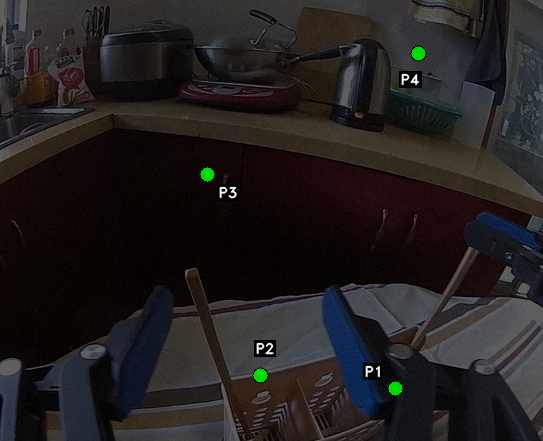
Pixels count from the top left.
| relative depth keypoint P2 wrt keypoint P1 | 13.2 cm |
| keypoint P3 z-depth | 69.9 cm |
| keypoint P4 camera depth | 91.4 cm |
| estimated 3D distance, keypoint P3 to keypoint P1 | 67.4 cm |
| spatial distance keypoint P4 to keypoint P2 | 116.8 cm |
